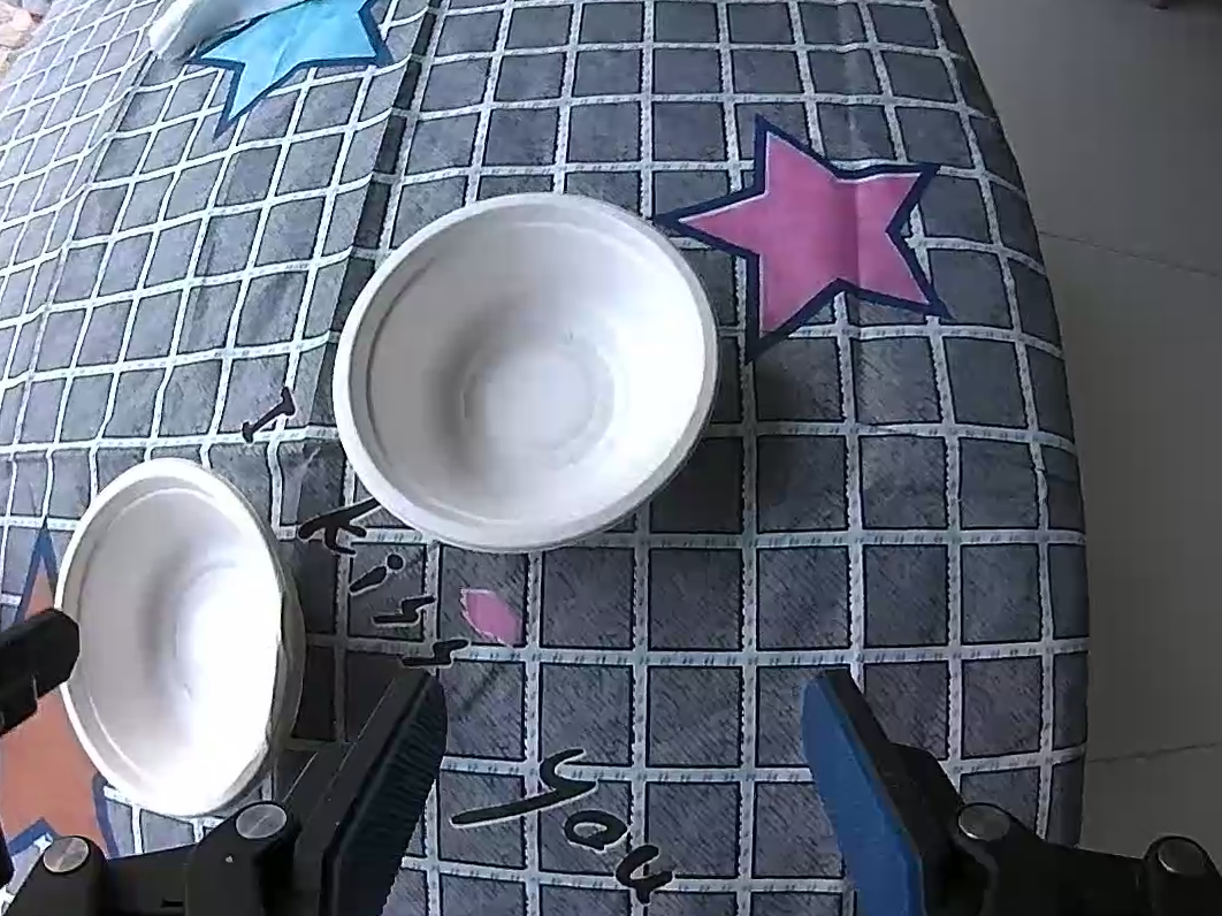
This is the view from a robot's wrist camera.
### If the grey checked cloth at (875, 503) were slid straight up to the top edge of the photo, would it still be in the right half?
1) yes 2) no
1)

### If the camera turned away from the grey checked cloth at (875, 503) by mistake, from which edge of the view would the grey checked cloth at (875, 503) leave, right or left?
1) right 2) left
1)

